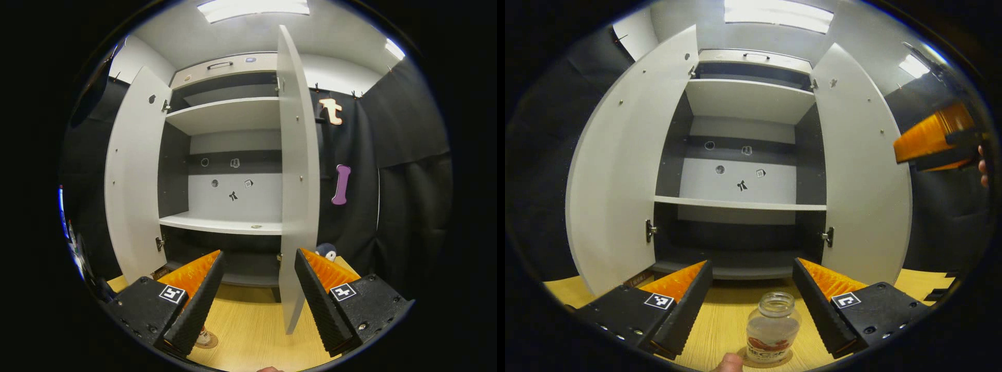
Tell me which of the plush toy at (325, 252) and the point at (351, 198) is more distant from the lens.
the point at (351, 198)
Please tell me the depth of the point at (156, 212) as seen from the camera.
approx. 631 mm
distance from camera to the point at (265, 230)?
approx. 491 mm
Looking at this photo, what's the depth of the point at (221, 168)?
approx. 866 mm
